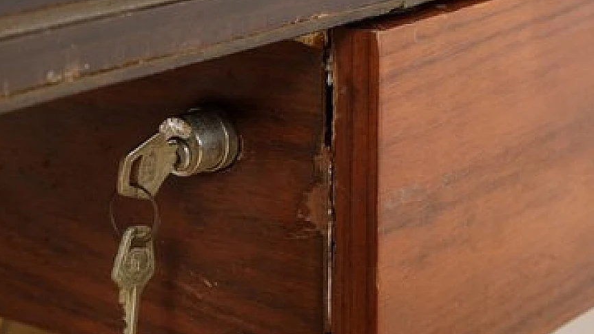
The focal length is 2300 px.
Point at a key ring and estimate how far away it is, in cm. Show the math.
Location: (147, 198)
Edge pixels: (109, 209), (158, 214)
Size in pixels = √((158 − 109)² + (214 − 209)²) = 49 px
Real size ≈ 1.6 cm
Depth = focal length × real size / size in pixels = 2300 × 1.6 / 49 = 75.1 cm
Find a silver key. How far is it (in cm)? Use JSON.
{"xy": [133, 278], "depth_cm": 74.9}
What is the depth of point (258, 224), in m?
0.77
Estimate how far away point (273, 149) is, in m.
0.76
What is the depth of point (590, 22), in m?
0.86
